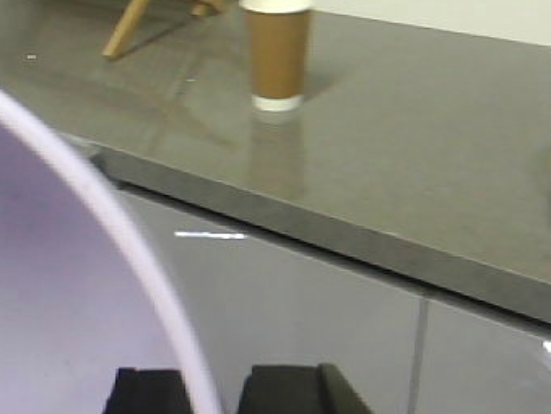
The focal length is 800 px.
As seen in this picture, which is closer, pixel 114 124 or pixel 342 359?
pixel 342 359

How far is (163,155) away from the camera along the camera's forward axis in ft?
2.991

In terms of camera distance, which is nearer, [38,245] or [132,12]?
[38,245]

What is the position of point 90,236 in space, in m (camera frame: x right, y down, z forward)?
(-0.029, 0.005, 0.128)

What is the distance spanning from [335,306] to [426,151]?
0.674 ft

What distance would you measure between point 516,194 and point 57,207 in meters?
0.755

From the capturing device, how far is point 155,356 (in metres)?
0.131

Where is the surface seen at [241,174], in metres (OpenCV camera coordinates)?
(-0.036, -0.035, 0.868)

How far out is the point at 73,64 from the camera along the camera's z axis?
1167mm

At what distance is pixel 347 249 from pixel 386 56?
0.471 meters

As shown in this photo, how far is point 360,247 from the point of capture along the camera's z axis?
792 mm

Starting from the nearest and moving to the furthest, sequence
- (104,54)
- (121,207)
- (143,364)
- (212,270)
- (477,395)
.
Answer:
(121,207) → (143,364) → (477,395) → (212,270) → (104,54)

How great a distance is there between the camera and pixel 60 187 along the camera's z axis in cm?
12.4

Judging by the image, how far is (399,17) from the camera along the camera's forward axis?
1335mm

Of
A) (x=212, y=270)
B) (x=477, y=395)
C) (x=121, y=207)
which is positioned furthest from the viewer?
(x=212, y=270)

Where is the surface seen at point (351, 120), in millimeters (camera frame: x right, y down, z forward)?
(93, -104, 986)

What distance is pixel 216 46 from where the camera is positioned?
122.7 cm

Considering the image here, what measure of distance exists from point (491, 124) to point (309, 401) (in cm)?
91.1

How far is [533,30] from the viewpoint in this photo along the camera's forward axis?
4.026 ft

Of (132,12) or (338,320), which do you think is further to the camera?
(132,12)

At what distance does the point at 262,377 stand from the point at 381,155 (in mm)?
808

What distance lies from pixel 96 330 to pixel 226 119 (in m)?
0.864

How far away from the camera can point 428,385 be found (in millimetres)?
825
